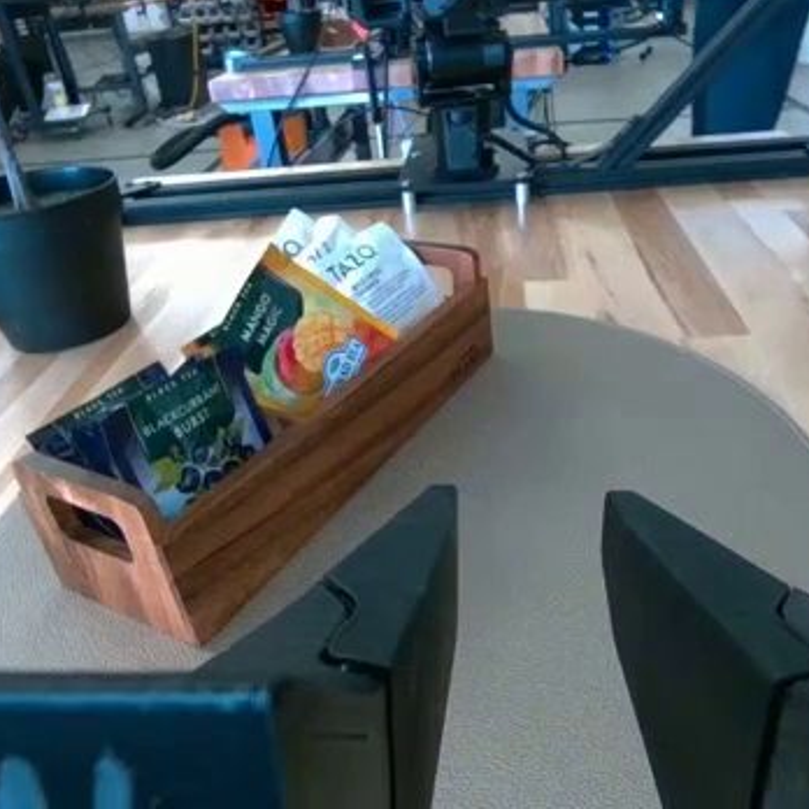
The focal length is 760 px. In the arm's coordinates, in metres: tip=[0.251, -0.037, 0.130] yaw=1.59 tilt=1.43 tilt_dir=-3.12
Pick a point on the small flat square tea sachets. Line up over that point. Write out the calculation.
Small flat square tea sachets: at (287, 321)
Where the gripper would land: below the picture
Gap right in the picture ≈ -0.102 m
Gap up in the picture ≈ 0.238 m
Picture right, in the arm's axes = (cos(yaw), sin(yaw)) = (cos(1.59), sin(1.59)) = (-0.019, 1.000)
Picture up, in the arm's axes = (-sin(yaw), cos(yaw)) = (-1.000, -0.019)
Move = gap right · picture right + gap up · picture up = -0.102 · (-0.019, 1.000) + 0.238 · (-1.000, -0.019) = (-0.236, -0.107) m
New position = tip + move = (0.251, -0.037) + (-0.236, -0.107) = (0.015, -0.144) m
Distance to move = √((-0.236)² + (-0.107)²) = 0.259 m
Lined up before moving (within 0.02 m)? 0.259 ≥ 0.02, so no
